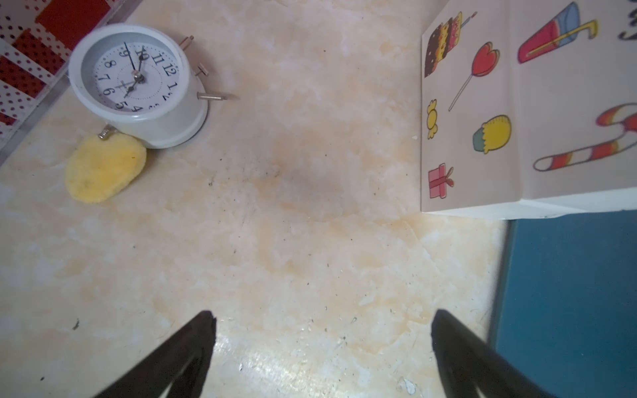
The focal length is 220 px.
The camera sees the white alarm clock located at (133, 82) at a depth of 18.2 cm.
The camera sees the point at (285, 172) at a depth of 23.2 cm.
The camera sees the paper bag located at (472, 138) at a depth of 19.0 cm.
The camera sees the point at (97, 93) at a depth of 17.1 cm.
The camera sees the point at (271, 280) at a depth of 21.5 cm.
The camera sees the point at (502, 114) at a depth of 16.5 cm.
